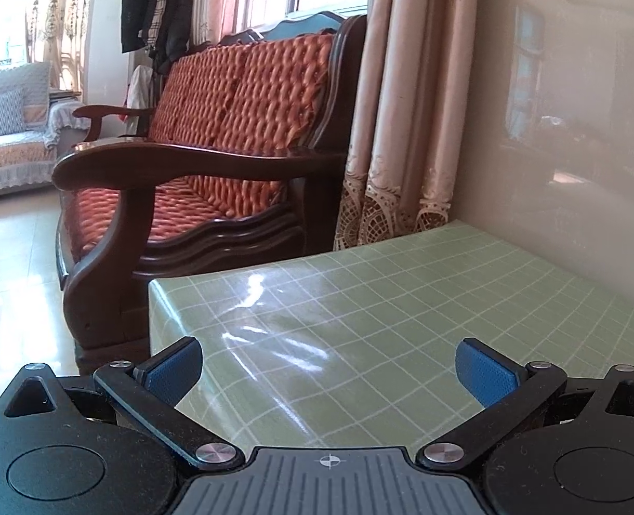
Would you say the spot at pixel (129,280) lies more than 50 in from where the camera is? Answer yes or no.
No.

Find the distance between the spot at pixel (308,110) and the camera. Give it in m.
0.782 m.

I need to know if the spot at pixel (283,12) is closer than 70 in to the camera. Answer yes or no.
Yes.

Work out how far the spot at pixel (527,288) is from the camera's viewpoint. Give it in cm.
44.4 cm.

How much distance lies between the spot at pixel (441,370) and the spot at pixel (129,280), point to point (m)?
0.531 m.

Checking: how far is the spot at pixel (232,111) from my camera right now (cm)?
108.8 cm.

